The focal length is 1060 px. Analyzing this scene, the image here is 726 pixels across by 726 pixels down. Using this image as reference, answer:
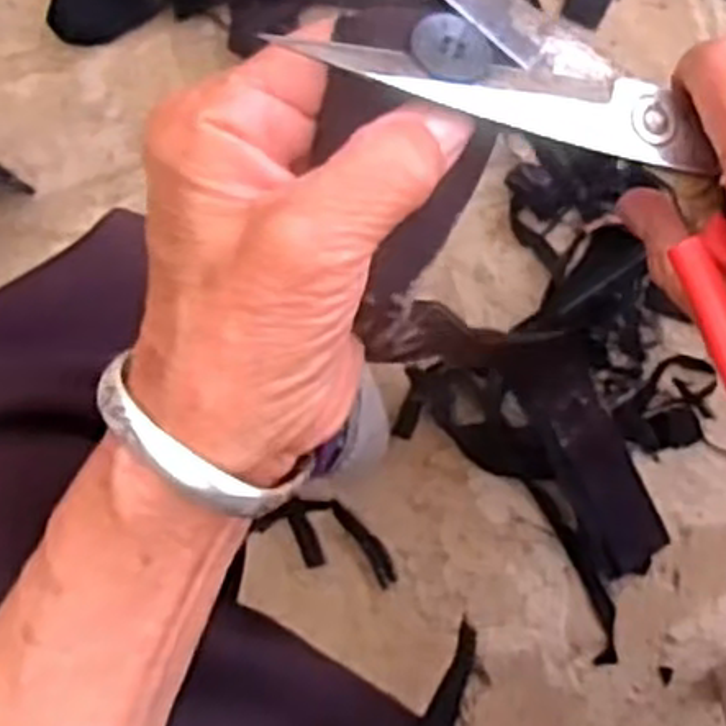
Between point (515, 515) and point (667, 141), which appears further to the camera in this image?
point (515, 515)

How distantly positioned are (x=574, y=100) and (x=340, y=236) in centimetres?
7.2

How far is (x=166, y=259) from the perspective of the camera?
26.0 centimetres

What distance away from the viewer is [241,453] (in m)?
0.27

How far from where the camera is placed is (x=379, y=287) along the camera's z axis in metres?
0.28

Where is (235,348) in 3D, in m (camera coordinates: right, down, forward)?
(-0.029, -0.004, 0.253)

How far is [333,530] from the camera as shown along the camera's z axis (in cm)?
78.9

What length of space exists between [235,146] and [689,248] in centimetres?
11.7

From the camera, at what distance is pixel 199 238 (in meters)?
0.26

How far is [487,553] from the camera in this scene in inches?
29.91

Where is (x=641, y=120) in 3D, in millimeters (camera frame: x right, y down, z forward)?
(72, -63, 264)

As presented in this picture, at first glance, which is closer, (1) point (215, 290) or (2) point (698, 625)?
(1) point (215, 290)

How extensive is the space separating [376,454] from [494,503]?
95mm

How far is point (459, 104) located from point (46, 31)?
2.030 ft

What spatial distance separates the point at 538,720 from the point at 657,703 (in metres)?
0.09

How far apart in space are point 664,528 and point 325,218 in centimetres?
55.7

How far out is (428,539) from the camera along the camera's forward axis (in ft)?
2.53

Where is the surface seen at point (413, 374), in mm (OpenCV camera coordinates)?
(36, 7, 745)

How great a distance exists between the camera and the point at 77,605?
0.28m

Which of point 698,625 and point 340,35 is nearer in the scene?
point 340,35

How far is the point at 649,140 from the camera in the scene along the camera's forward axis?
0.27 meters
